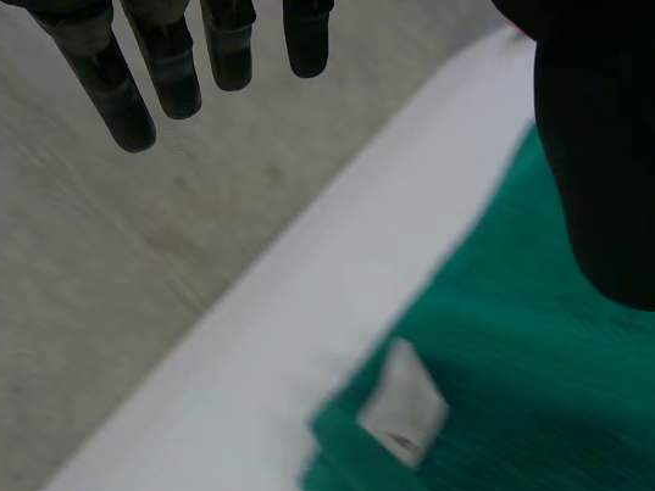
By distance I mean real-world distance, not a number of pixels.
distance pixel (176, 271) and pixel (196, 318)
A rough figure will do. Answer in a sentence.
It comes to 0.07 metres.
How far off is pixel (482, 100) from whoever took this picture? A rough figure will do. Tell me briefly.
About 0.54 metres.
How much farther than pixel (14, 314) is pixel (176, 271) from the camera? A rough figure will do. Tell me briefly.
Roughly 0.10 metres.
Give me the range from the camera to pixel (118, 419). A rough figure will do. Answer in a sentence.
That's 0.53 metres.
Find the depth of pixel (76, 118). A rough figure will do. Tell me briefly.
Roughly 0.58 metres.
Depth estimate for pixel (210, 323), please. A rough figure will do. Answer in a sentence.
Its depth is about 0.59 metres.
